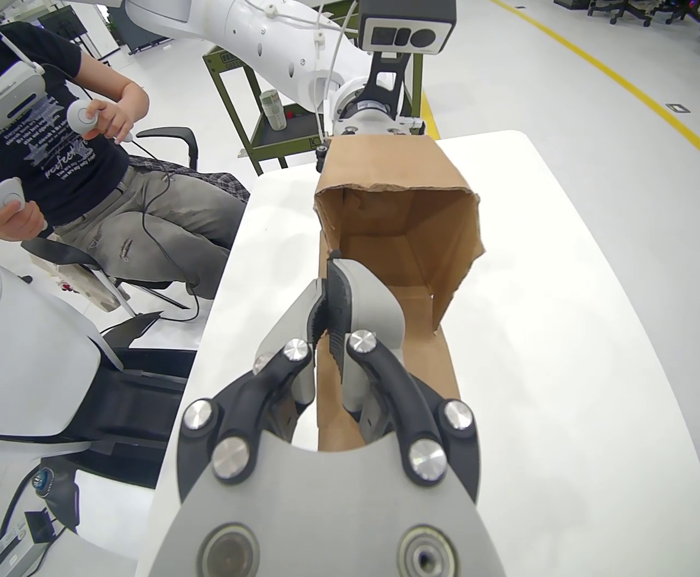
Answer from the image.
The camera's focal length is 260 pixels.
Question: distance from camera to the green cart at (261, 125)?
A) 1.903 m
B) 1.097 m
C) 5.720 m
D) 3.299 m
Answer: B

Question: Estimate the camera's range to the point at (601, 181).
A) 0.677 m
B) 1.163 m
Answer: B

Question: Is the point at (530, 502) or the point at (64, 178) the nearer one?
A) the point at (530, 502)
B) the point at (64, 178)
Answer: A

